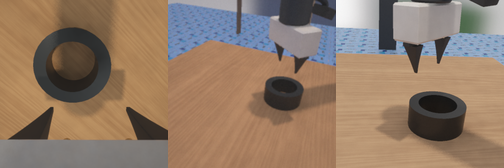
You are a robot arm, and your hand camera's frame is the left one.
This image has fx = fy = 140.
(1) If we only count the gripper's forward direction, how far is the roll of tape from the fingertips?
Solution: roughly 0.093 metres
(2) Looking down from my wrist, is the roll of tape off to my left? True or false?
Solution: true
